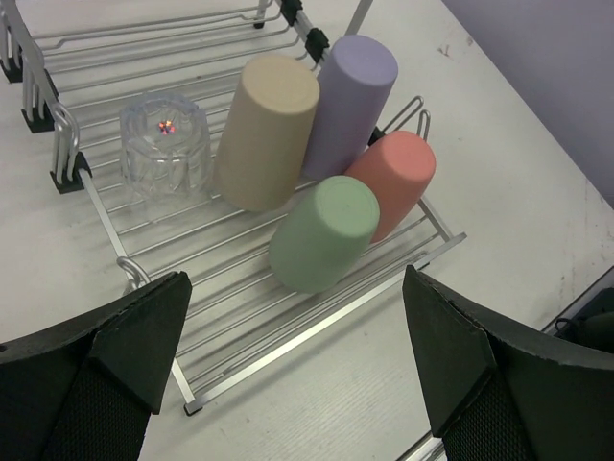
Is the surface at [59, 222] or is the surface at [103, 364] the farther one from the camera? the surface at [59, 222]
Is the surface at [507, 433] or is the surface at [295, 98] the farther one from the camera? the surface at [295, 98]
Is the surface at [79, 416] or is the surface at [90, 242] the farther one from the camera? the surface at [90, 242]
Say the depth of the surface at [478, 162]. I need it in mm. 565mm
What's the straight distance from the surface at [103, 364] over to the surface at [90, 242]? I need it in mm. 319mm
